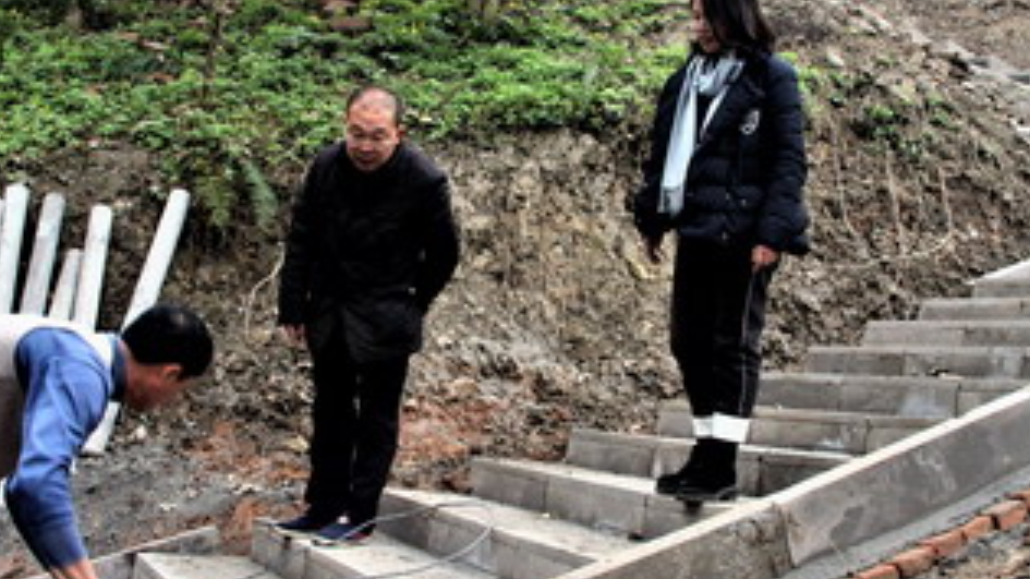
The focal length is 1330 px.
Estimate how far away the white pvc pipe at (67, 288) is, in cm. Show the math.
Endpoints: (75, 247), (59, 319)
Physical span ≈ 39.0 cm
Span in the image = √((75 - 59)² + (319 - 247)²) = 74 px
Depth = focal length × physical span / span in the image = 1330 × 39.0 / 74 = 700.9 cm
